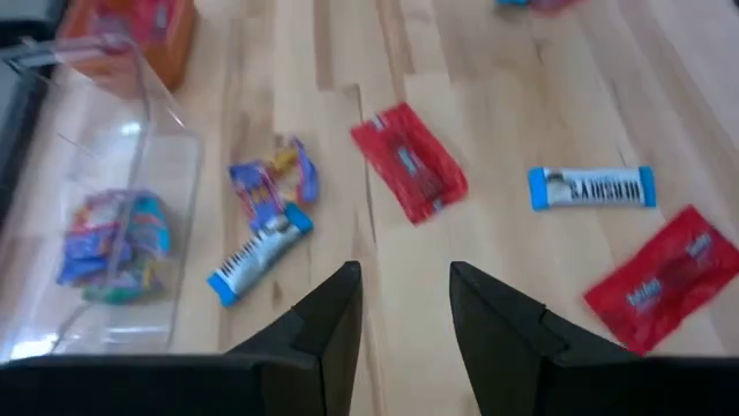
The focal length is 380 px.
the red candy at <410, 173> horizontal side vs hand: Right
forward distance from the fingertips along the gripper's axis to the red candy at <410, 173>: 21.4 cm
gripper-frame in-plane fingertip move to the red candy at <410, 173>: 2.1 cm right, then 2.3 cm down
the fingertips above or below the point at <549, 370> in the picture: Above
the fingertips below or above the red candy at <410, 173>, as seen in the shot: Below
